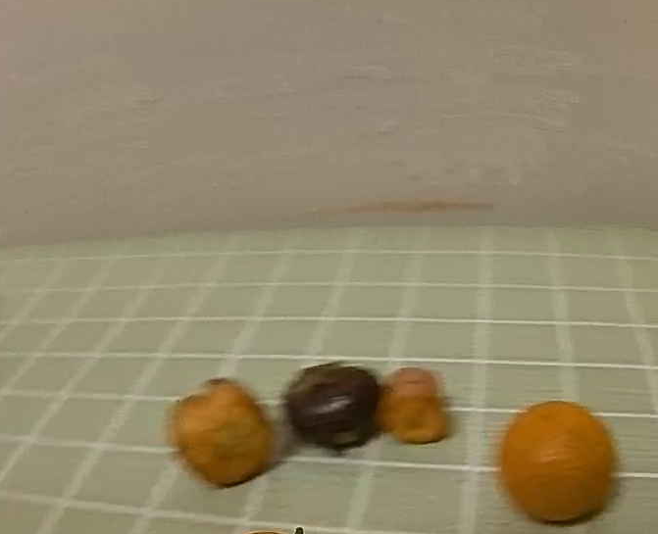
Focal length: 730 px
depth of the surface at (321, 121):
45 centimeters
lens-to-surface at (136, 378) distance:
33 centimeters
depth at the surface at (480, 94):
42 centimeters
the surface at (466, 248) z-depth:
41 centimeters
